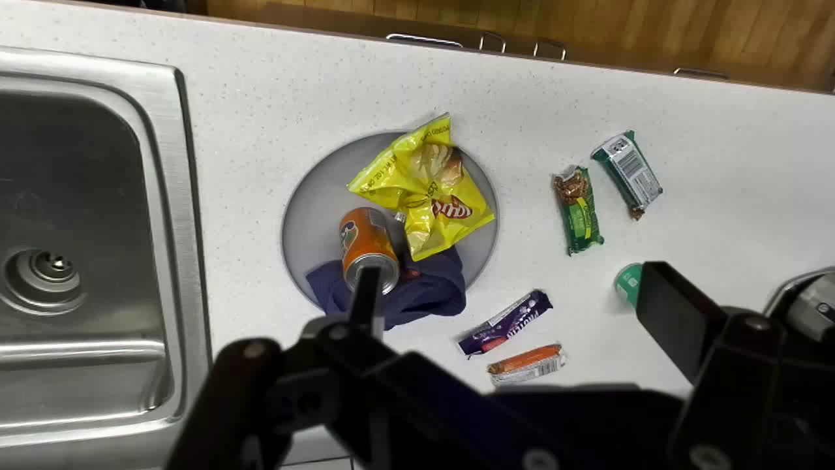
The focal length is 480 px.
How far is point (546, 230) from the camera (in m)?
0.640
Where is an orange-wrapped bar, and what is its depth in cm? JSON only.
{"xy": [527, 363], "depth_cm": 75.4}
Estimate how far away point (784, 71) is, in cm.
162.7
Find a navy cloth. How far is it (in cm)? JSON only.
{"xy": [424, 296], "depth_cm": 54.1}
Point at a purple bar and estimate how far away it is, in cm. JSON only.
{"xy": [506, 323], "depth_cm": 70.2}
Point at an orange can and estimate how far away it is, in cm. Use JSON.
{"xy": [366, 236], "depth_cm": 49.7}
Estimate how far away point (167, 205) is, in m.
0.505
